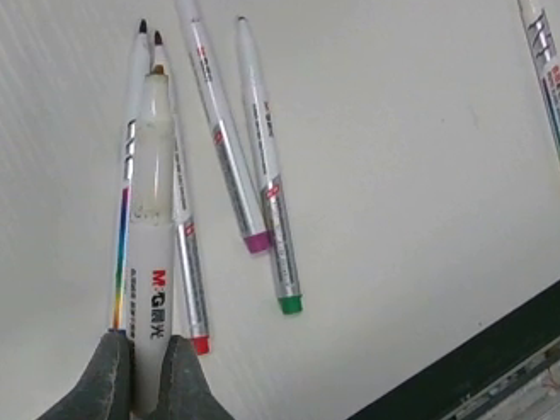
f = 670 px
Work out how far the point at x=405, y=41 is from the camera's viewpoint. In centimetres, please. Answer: 33.6 centimetres
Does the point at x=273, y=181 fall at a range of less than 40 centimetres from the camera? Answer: yes
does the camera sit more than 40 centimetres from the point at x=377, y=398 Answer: no
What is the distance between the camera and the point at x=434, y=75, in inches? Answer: 13.4 inches
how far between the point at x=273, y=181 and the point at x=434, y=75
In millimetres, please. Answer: 106 millimetres
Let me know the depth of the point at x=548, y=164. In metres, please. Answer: 0.367 metres
